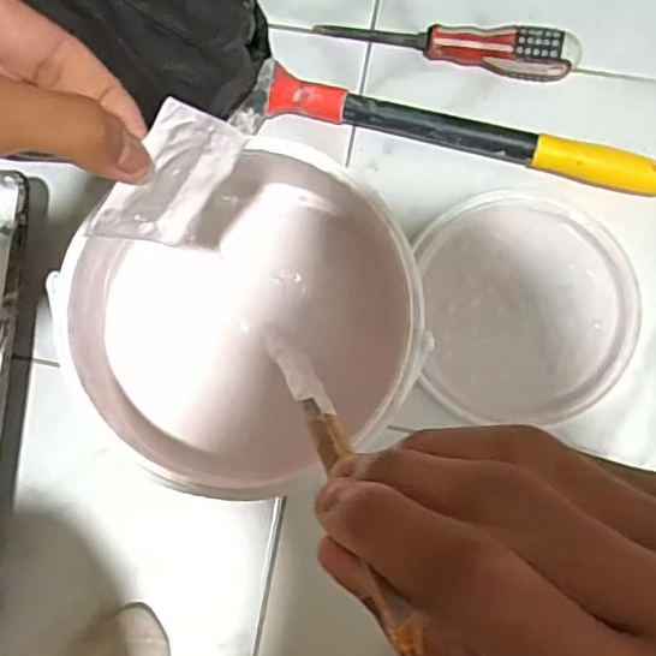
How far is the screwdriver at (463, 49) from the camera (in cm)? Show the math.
Edges: (316, 34), (577, 39)
True size across the line of sight ~ 20.0 cm
Size in pixels = sqrt((577 - 316)**2 + (39 - 34)**2) = 261 px
Focal length ~ 670 px
Distance from the camera = focal length * true size / size in pixels = 670 * 20.0 / 261 = 51.3 cm
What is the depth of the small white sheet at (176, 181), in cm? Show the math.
Edges: (209, 114), (130, 239)
True size across the line of sight ~ 5.6 cm
Size in pixels = sqrt((209 - 130)**2 + (239 - 114)**2) = 148 px
Distance from the camera = focal length * true size / size in pixels = 670 * 5.6 / 148 = 25.4 cm
